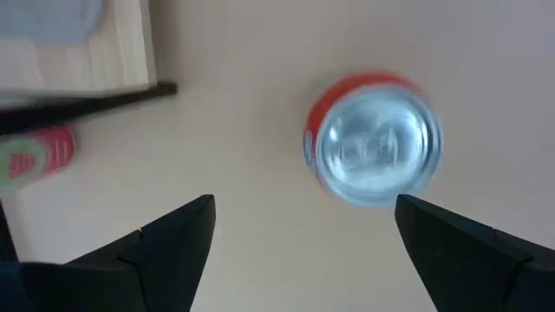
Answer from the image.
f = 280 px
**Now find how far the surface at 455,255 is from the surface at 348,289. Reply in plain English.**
~25 centimetres

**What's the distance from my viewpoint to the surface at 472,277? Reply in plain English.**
It's roughly 7 centimetres from the lens.

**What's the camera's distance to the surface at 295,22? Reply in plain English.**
Close to 22 centimetres.

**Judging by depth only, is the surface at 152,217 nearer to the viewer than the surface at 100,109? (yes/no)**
No

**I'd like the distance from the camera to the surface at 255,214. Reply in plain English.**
That's 28 centimetres.

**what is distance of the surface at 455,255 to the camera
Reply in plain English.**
Roughly 8 centimetres from the viewpoint.

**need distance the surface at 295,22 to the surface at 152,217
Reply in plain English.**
My estimate is 23 centimetres.

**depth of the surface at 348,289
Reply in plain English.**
The surface at 348,289 sits about 29 centimetres away.

